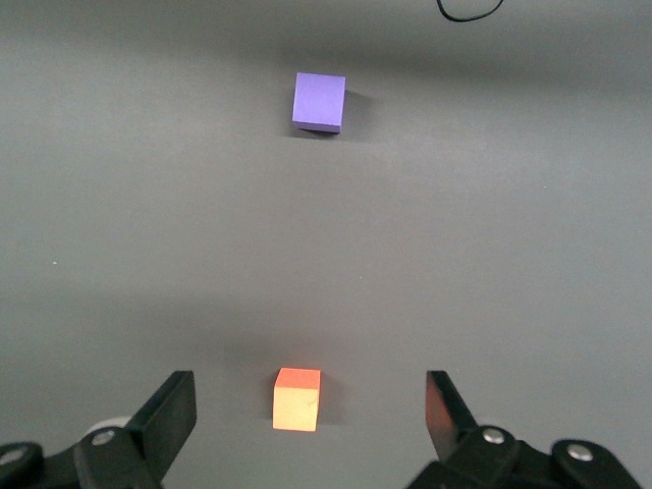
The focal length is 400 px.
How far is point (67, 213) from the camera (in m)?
0.581
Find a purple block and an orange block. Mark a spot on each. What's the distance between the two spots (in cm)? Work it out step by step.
Purple block: at (318, 92), depth ≈ 49.6 cm
Orange block: at (297, 384), depth ≈ 55.1 cm
Offset in the image plane ≈ 38.9 cm
Depth offset = 55.1 − 49.6 = 5.5 cm
Total distance = √(offset in the image plane² + depth offset²) = √(38.9² + 5.5²) = 39.3 cm
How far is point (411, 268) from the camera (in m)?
0.574
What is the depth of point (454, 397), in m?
0.125
